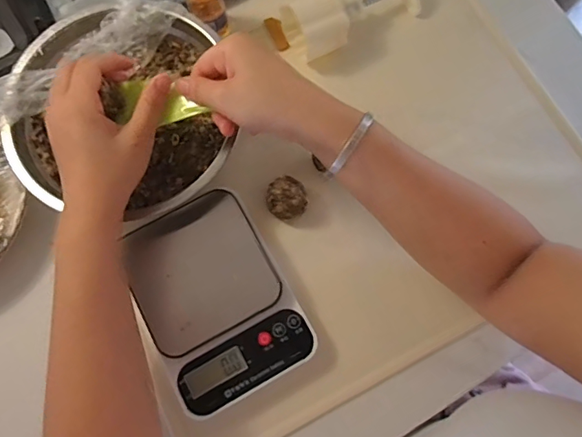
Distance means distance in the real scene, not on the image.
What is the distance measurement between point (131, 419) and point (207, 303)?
112mm

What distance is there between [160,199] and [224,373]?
16.5 cm

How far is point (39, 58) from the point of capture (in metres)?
0.436

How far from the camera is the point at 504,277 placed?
360mm

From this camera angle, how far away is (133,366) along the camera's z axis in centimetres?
35.5

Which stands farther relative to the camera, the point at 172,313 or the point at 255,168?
the point at 255,168

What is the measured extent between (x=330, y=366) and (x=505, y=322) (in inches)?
6.10

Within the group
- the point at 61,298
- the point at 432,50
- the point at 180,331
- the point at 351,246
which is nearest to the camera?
the point at 61,298

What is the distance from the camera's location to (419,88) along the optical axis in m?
0.495

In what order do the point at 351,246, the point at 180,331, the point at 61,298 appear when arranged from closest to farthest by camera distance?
the point at 61,298, the point at 180,331, the point at 351,246

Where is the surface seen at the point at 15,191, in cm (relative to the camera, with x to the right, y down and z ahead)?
(-26.4, -2.5, 44.5)

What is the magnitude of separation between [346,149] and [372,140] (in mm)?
21

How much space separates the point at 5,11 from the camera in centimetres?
48.8

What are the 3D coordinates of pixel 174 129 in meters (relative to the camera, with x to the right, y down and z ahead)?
(-0.108, -0.083, 0.431)

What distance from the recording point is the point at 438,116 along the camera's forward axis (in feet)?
1.596

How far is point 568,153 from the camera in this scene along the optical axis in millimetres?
468

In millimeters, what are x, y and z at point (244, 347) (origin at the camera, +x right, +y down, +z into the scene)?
(-42, 116, 417)

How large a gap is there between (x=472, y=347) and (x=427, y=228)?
0.137 metres

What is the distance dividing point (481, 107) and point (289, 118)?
252 mm

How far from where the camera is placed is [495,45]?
1.625ft

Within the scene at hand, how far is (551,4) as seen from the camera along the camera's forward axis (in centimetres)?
50.4

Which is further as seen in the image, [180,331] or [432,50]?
[432,50]

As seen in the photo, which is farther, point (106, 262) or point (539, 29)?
point (539, 29)
